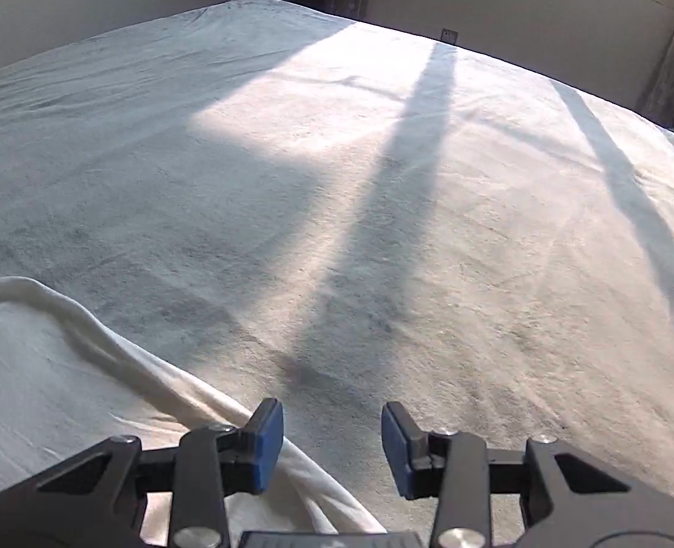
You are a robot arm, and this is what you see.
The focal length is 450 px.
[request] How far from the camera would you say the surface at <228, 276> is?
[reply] 33 cm
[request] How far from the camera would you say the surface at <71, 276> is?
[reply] 31 cm
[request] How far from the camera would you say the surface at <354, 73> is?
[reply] 78 cm
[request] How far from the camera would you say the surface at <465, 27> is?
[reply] 196 cm
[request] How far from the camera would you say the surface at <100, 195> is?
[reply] 40 cm
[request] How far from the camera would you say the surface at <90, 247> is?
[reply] 34 cm
